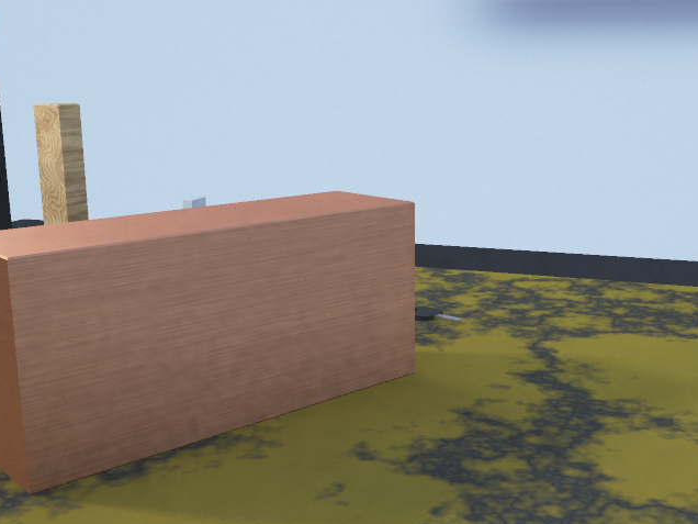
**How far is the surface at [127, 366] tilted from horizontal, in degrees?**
90

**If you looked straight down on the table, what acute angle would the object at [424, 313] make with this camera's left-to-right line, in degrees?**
44

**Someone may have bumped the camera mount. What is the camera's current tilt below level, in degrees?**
12

